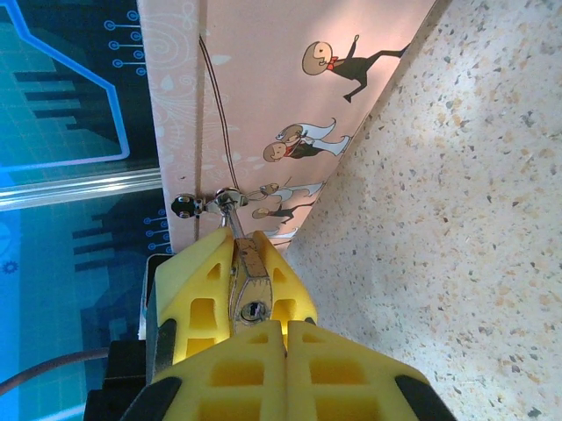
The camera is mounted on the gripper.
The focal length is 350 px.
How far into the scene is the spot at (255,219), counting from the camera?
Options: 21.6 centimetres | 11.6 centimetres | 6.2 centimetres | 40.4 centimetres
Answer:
21.6 centimetres
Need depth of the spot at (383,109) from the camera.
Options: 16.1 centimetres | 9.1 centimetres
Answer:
16.1 centimetres
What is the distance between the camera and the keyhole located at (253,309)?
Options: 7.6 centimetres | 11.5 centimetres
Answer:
11.5 centimetres
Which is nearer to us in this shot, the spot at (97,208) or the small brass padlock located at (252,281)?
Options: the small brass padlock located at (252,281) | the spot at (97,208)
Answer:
the small brass padlock located at (252,281)
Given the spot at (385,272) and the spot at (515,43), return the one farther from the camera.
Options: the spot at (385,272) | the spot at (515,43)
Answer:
the spot at (385,272)
